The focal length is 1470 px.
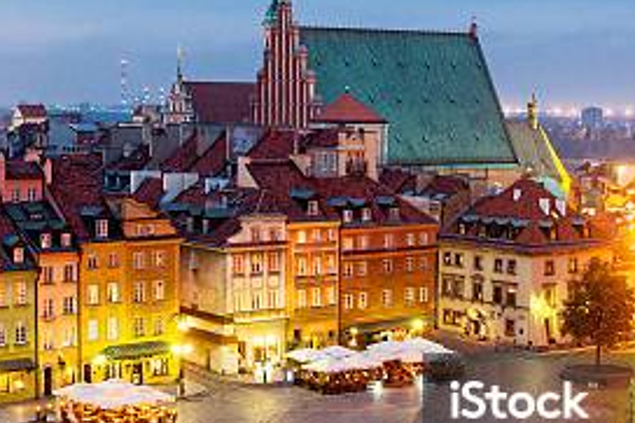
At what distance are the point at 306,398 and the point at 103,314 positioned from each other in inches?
453

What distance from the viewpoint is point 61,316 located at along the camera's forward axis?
240 ft

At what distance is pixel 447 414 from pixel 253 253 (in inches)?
605

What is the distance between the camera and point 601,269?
80.1 meters

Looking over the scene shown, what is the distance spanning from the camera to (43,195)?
254 feet

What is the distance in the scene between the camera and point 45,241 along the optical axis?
72.5 metres

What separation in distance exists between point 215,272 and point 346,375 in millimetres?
9629

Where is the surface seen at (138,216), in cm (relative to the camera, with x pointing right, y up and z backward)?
(-945, -25, -7746)

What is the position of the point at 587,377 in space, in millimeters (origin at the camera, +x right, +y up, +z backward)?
(14036, -8638, -76357)

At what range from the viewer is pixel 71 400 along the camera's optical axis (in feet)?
212

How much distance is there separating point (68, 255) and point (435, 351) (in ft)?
65.3

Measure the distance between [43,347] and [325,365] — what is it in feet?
46.1

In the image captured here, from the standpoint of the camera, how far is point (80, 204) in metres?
76.7

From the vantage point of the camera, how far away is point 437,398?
240ft

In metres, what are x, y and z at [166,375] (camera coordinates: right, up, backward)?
(-7.98, -8.66, -77.38)

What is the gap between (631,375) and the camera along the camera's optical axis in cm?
7784

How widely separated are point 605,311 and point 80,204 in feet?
92.6

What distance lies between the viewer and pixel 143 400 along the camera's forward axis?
6414 cm
